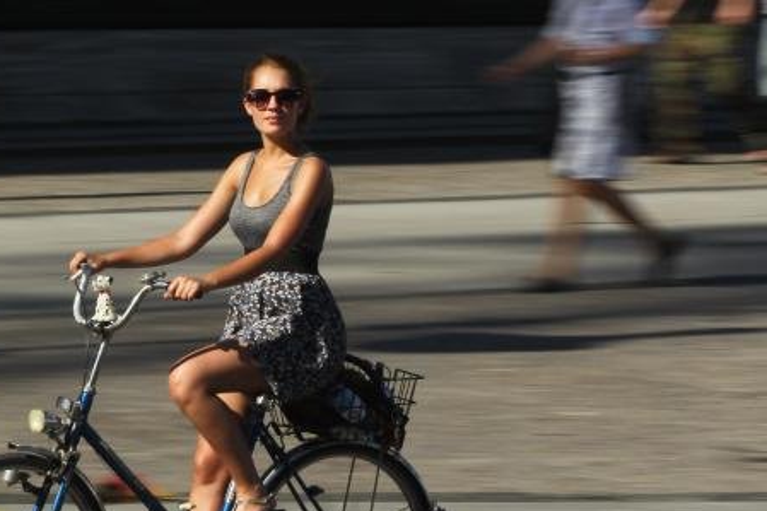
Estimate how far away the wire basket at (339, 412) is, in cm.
1271.1
